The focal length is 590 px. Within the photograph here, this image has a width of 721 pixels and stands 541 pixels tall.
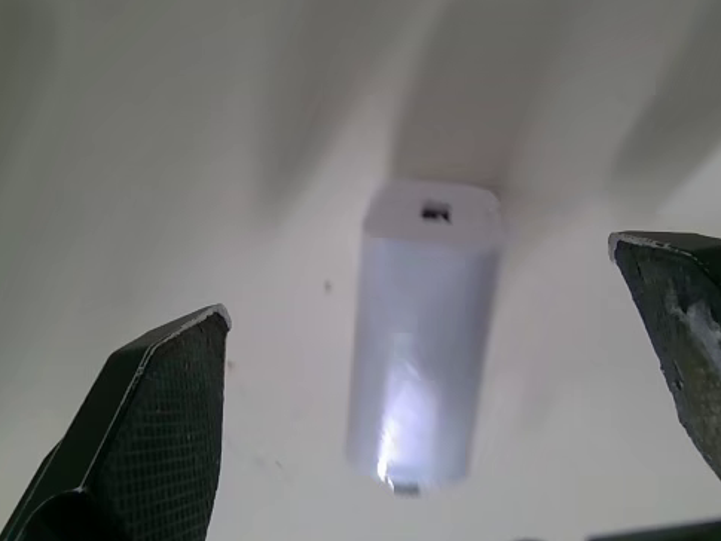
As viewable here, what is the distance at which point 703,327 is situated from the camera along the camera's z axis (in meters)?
0.075

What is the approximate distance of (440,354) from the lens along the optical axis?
0.098m

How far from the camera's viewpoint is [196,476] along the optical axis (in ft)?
0.276

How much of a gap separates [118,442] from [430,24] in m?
0.086

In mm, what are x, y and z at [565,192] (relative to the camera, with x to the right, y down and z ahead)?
(40, -15, 114)

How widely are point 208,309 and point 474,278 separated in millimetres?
44

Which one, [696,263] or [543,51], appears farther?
[543,51]

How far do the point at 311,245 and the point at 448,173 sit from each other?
3.3cm

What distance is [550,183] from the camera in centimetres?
11.4

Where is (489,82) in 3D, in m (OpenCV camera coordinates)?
(0.024, -0.035, 0.109)

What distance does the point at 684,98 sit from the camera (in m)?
0.106

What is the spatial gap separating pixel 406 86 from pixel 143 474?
0.081 meters

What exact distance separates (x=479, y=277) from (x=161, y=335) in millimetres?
50

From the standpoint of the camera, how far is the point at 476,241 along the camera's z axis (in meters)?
0.094

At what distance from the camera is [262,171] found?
0.122 metres

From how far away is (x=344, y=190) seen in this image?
12.1 cm

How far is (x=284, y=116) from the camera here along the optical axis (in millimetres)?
117

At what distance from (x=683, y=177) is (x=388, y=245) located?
0.061 m

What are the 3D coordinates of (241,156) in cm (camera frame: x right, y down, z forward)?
(-2.5, -2.4, 12.1)
